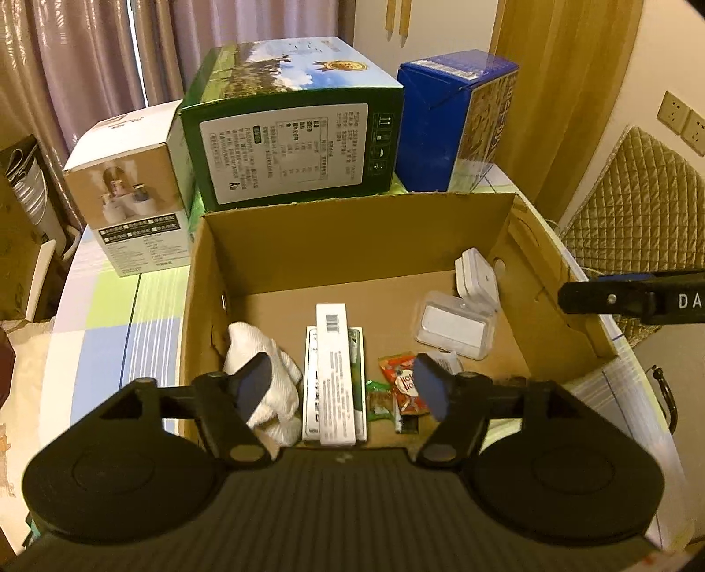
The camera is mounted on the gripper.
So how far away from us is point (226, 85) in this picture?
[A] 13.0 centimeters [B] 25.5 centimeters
[B] 25.5 centimeters
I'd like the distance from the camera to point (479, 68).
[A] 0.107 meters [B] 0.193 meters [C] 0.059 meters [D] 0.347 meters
[D] 0.347 meters
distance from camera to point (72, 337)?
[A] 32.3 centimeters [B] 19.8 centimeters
[A] 32.3 centimeters
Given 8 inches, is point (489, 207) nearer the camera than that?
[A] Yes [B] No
[B] No
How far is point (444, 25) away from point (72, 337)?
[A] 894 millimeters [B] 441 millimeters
[A] 894 millimeters
